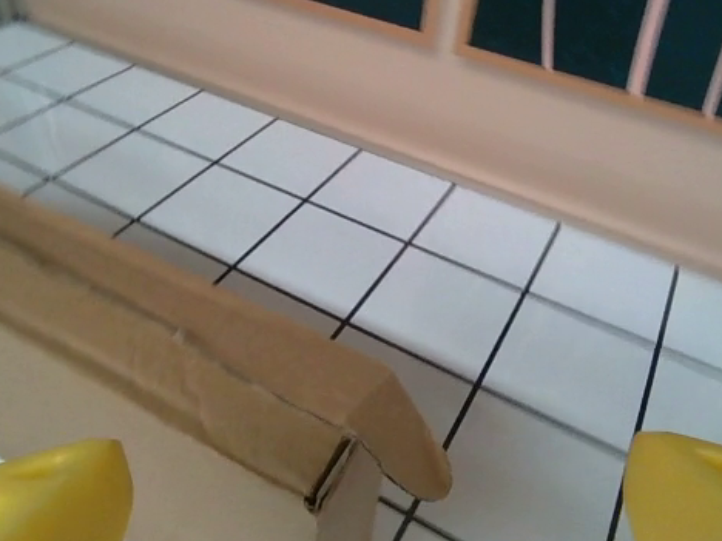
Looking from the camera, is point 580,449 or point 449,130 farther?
point 449,130

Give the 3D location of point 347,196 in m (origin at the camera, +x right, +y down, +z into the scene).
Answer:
(-0.012, -0.065, 0.535)

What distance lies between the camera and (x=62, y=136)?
0.573m

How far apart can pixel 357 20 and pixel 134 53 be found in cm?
30.5

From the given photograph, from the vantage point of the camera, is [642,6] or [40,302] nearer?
[40,302]

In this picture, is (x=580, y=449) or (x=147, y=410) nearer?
(x=147, y=410)

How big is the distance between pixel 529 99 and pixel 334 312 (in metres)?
0.255

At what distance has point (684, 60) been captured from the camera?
17.39 inches

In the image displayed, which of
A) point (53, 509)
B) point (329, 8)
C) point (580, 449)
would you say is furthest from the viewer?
point (329, 8)

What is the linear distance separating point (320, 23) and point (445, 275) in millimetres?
284

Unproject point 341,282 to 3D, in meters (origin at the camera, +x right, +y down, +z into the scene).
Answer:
(-0.014, 0.009, 0.460)

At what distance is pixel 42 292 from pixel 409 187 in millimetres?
379

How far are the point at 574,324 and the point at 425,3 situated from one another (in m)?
0.296

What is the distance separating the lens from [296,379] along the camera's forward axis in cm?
18.1

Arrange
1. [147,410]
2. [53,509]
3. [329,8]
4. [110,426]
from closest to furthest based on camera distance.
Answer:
1. [53,509]
2. [147,410]
3. [110,426]
4. [329,8]

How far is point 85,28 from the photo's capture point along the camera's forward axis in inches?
29.26

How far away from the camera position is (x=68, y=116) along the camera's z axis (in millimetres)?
601

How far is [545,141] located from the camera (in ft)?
1.746

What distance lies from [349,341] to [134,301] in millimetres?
226

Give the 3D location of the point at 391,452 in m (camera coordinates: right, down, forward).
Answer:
(0.009, 0.051, 0.175)

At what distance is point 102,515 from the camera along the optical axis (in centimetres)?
8.7

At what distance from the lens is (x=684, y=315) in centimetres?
45.8

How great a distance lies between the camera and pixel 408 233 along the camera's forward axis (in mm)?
504
